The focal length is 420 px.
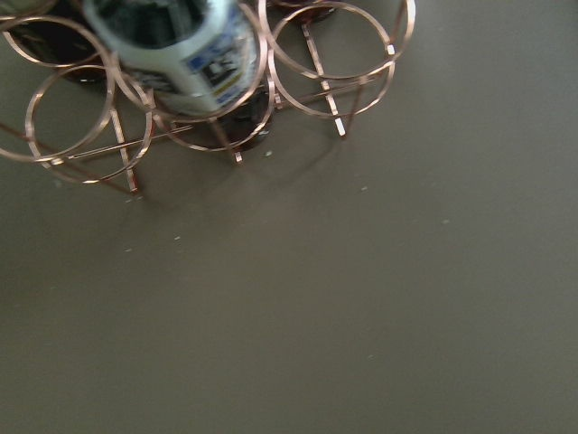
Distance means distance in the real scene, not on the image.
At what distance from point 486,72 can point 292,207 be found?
0.22 metres

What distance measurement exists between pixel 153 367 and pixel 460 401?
9.85 inches

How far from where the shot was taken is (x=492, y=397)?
344mm

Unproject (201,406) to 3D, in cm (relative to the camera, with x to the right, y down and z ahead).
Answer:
(-7.0, 14.9, 33.5)

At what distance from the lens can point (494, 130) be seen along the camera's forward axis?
37.6cm

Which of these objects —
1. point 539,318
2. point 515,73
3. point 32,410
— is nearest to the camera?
point 32,410

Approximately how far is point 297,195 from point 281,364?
0.14 meters

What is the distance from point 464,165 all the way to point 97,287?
1.084 ft

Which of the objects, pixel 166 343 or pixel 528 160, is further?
pixel 528 160

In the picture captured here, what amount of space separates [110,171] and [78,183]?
29 mm

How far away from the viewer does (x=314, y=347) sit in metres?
0.34

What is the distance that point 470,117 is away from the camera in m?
0.38

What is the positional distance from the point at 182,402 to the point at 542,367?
0.30 meters

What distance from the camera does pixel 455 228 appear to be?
0.36 m

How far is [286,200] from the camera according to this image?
0.36 metres

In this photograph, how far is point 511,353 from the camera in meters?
0.35

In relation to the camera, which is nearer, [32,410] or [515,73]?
[32,410]

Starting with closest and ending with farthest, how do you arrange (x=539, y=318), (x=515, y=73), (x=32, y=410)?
(x=32, y=410), (x=539, y=318), (x=515, y=73)

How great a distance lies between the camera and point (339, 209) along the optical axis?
361 millimetres

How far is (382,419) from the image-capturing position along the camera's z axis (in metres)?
0.34

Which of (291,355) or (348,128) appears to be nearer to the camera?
(291,355)

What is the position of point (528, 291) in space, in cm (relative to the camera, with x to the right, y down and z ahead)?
(20.4, 6.1, 35.7)

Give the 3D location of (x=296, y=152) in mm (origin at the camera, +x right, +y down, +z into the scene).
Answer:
(6, -59, 367)
